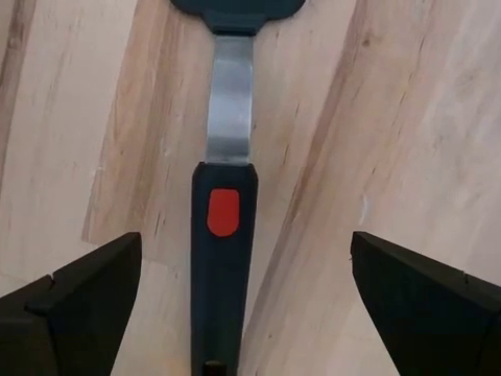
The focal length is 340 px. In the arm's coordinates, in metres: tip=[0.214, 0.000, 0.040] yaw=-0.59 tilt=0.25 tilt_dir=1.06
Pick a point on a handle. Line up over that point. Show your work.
Handle: at (225, 183)
Where the gripper would land: (244, 233)
Error right in the image ≈ -0.008 m
Error up in the image ≈ 0.020 m
Image right, in the arm's axes = (cos(yaw), sin(yaw)) = (cos(-0.59), sin(-0.59)) = (0.831, -0.556)
Image up, in the arm's axes = (-sin(yaw), cos(yaw)) = (0.556, 0.831)
Move = error right * image right + error up * image up = -0.008 * (0.831, -0.556) + 0.020 * (0.556, 0.831) = (0.004, 0.021) m
Goal = tip + move = (0.214, 0.000) + (0.004, 0.021) = (0.218, 0.021) m
Length of the move = sqrt(0.004^2 + 0.021^2) = 0.021 m
Lined up to begin with (within 0.02 m)? 0.021 >= 0.02, so no
